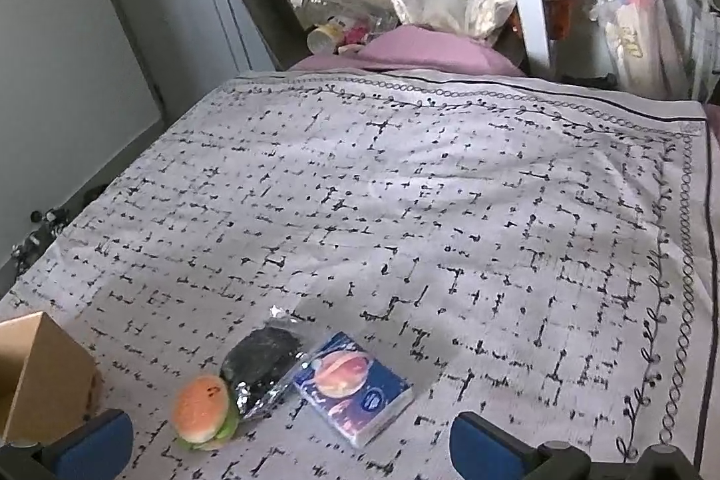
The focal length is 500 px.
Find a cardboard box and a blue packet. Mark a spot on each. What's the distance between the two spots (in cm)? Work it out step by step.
Cardboard box: pixel (10, 361), depth ≈ 42.6 cm
Blue packet: pixel (347, 385), depth ≈ 32.8 cm
Gap across the image ≈ 31.0 cm
Depth gap = 42.6 − 32.8 = 9.8 cm
Total distance = √(gap across the image² + depth gap²) = √(31.0² + 9.8²) = 32.5 cm
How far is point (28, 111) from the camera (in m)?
1.365
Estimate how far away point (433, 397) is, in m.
0.326
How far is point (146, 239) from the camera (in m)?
0.571
